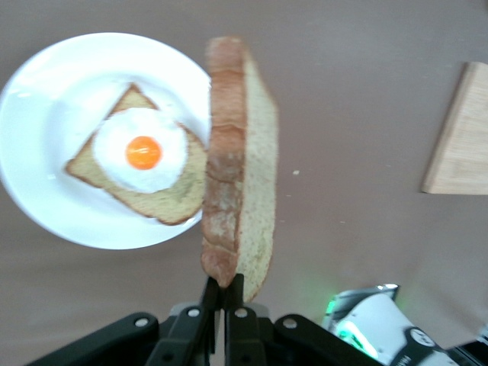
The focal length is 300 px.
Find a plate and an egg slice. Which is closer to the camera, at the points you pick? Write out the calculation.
Plate: at (46, 98), depth ≈ 26.9 cm
Egg slice: at (144, 164), depth ≈ 30.9 cm
Comparison: 26.9 < 30.9
Closer: plate
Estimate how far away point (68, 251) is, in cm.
34.5
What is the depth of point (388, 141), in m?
0.491
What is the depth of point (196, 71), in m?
0.302
